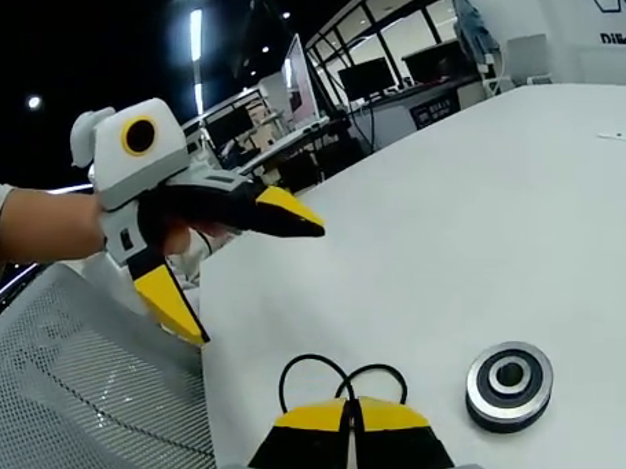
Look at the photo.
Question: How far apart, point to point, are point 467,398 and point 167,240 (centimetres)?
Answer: ~23.8 centimeters.

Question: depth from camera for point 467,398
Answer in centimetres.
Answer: ~10.5 centimeters.

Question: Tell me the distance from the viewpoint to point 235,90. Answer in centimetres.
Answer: ~499.4 centimeters.

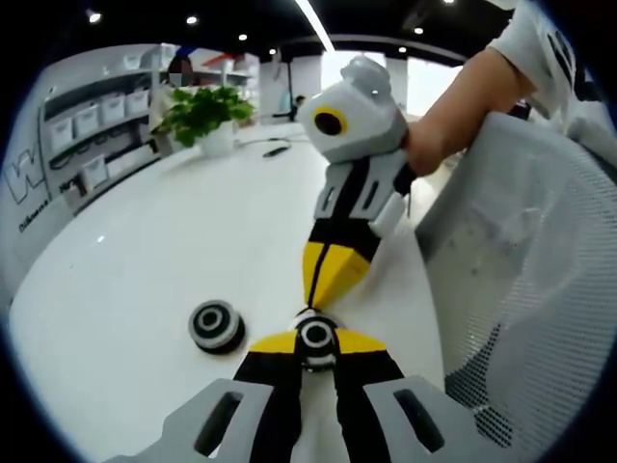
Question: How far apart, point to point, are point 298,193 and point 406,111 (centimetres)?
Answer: ~509.2 centimeters.

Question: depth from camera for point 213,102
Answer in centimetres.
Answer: ~53.1 centimeters.

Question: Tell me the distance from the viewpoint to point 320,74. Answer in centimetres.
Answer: ~374.1 centimeters.

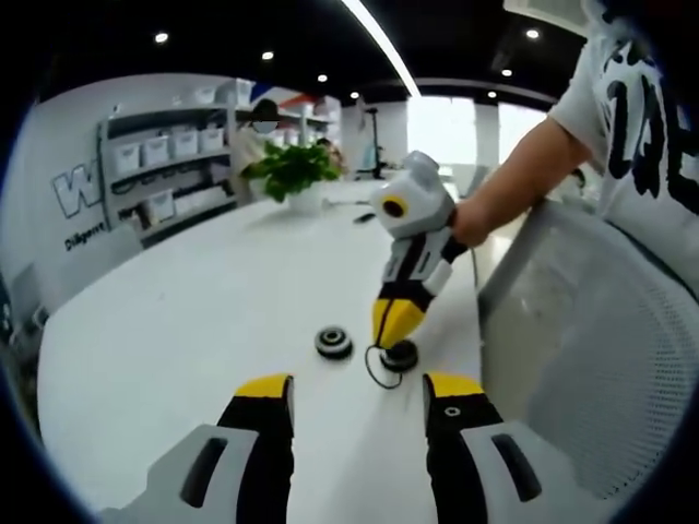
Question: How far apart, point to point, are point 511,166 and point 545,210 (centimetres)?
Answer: ~7.9 centimeters.

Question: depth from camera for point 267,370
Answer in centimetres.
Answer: ~23.6 centimeters.

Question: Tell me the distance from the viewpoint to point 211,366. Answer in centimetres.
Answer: ~23.3 centimeters.

